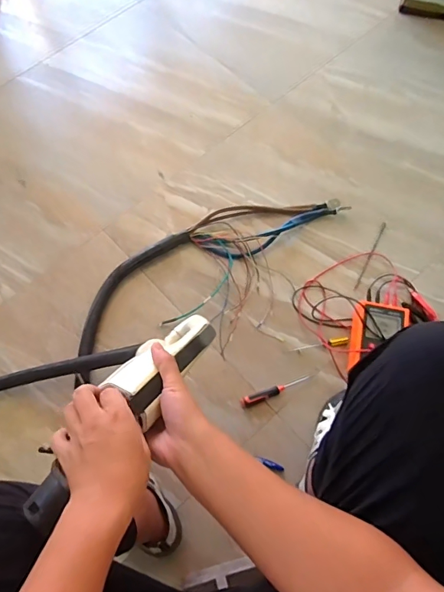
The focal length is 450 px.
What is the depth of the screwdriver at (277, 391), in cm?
94.3
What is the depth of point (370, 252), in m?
1.069
